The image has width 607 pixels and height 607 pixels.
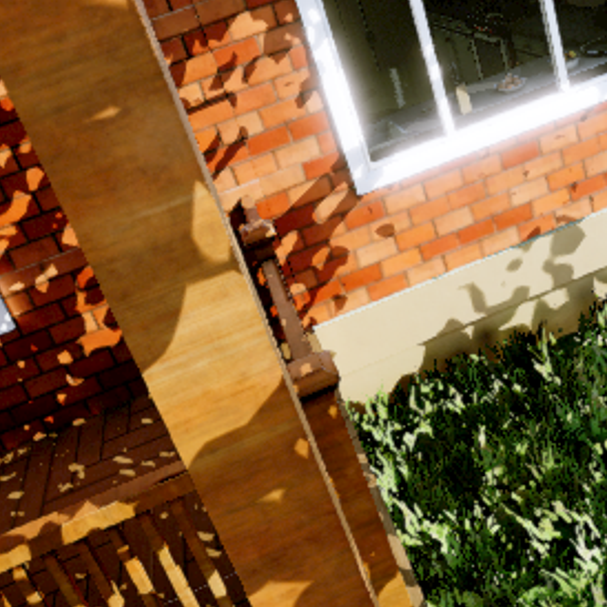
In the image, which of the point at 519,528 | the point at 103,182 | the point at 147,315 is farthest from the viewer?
the point at 519,528

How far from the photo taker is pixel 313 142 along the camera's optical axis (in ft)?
12.5

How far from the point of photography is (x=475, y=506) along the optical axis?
3.74 metres

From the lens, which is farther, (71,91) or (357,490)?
(357,490)

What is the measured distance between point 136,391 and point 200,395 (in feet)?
11.5

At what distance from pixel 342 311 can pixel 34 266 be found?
176 centimetres

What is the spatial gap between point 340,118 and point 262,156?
47 cm

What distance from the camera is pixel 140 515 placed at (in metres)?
2.28

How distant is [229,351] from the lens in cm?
94

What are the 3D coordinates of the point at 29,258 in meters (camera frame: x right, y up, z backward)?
(-1.45, 0.27, -3.82)

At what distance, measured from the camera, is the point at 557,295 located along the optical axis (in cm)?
463

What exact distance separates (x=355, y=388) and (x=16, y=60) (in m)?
4.05

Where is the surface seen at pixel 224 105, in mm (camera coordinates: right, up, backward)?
(-418, 1058, -3620)

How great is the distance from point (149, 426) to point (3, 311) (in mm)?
1000

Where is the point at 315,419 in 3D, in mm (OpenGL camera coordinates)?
(37, -316, -2217)

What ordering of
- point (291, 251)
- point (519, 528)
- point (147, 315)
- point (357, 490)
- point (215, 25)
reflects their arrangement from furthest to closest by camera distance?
point (291, 251) → point (519, 528) → point (215, 25) → point (357, 490) → point (147, 315)

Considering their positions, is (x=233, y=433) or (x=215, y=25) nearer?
(x=233, y=433)

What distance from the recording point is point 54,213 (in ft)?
12.2

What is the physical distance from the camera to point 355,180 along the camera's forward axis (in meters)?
3.94

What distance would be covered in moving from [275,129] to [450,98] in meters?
1.23

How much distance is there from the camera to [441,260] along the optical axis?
14.2ft

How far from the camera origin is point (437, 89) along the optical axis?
3.81 metres
